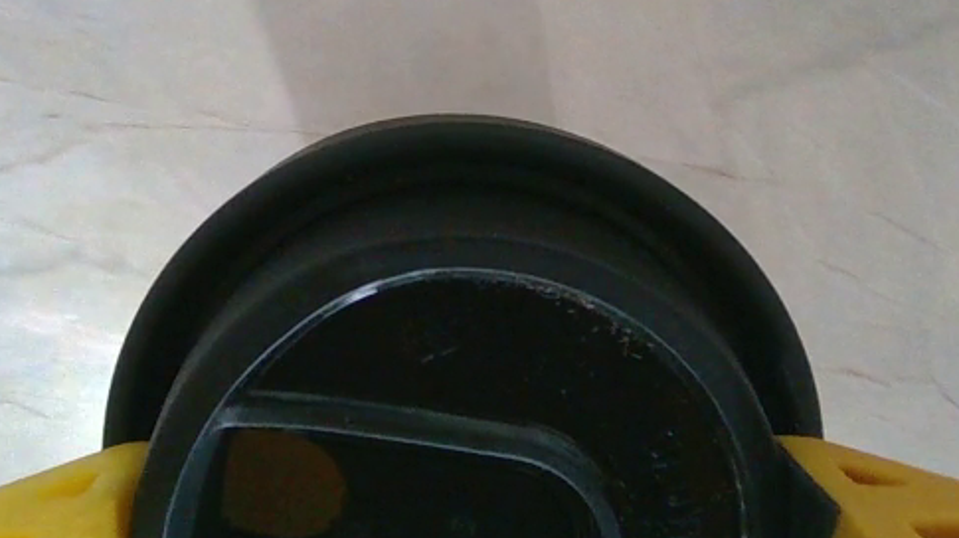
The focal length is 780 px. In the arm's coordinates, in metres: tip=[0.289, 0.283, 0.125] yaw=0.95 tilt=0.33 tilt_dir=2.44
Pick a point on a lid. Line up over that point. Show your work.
Lid: at (465, 370)
Spot straight below the gripper: (467, 487)
Error right in the picture ≈ 0.000 m
Error up in the picture ≈ 0.017 m
Picture right, in the arm's axes = (cos(yaw), sin(yaw)) = (cos(0.95), sin(0.95)) = (0.582, 0.813)
Picture up, in the arm's axes = (-sin(yaw), cos(yaw)) = (-0.813, 0.582)
Move = error right × picture right + error up × picture up = 0.000 × (0.582, 0.813) + 0.017 × (-0.813, 0.582) = (-0.014, 0.010) m
Goal = tip + move = (0.289, 0.283) + (-0.014, 0.010) = (0.275, 0.293) m
Distance to move = √((-0.014)² + 0.010²) = 0.017 m
Lined up before the move (within 0.02 m)? 0.017 < 0.02, so yes
